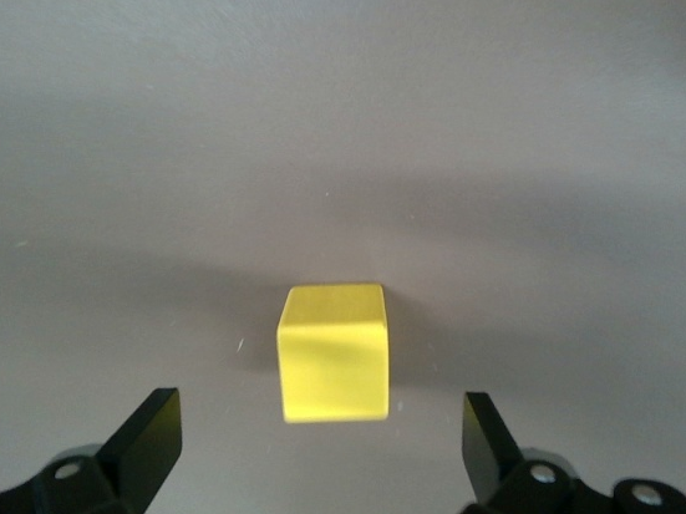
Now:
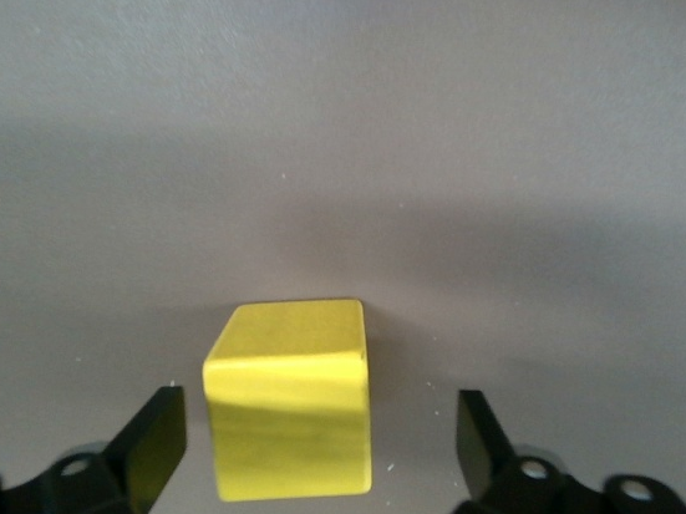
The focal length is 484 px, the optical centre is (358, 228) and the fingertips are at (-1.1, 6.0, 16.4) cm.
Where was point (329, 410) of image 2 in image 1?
[360, 360]
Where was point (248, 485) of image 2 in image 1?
[304, 410]
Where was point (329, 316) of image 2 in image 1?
[359, 296]
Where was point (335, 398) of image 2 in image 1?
[365, 352]
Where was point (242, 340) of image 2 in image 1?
[300, 313]
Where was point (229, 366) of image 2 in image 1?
[294, 331]
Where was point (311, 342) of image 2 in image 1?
[349, 315]
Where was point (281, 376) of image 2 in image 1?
[329, 337]
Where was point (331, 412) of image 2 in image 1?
[362, 361]
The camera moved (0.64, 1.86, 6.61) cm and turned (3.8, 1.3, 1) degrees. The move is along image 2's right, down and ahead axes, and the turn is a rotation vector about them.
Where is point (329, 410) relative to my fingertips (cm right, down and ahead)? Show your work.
In image 1: (360, 360)
Lens distortion: small
Corrected for the turn = (360, 360) rotated by (-3.8, -1.3, -1) degrees = (352, 395)
Disparity in x = 352 − 329 = 23 px
Pixels from centre = 352 − 358 = -6 px
Depth = (focal length × move right − pixels from centre × move ahead) / disparity = (484 × 0.64 − (-6) × 6.61) / 23 = (309.76 − (-39.66)) / 23 = 349.42 / 23 = 15.2 cm
Right of the camera = (x − centre x) × depth / focal length = (329 − 358) × 15.2 / 484 = -0.9 cm
Down from the camera = (y − centre y) × depth / focal length = (410 − 228) × 15.2 / 484 = 5.7 cm
Offset = (right, down, depth) − fingertips = (-0.9, 5.7, 15.2) − (-1.1, 6.0, 16.4) = (0.2, -0.3, -1.2) cm
Between the fingers? yes
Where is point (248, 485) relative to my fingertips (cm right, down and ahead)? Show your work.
In image 1: (304, 410)
Lens distortion: small
Corrected for the turn = (304, 410) rotated by (-3.8, -1.3, -1) degrees = (295, 449)
Disparity in x = 295 − 248 = 47 px
Pixels from centre = 295 − 358 = -63 px
Depth = (focal length × move right − pixels from centre × move ahead) / disparity = (484 × 0.64 − (-63) × 6.61) / 47 = (309.76 − (-416.43)) / 47 = 726.19 / 47 = 15.5 cm
Right of the camera = (x − centre x) × depth / focal length = (248 − 358) × 15.5 / 484 = -3.5 cm
Down from the camera = (y − centre y) × depth / focal length = (485 − 228) × 15.5 / 484 = 8.2 cm
Offset = (right, down, depth) − fingertips = (-3.5, 8.2, 15.5) − (-1.1, 6.0, 16.4) = (-2.4, 2.2, -0.9) cm
Between the fingers? no
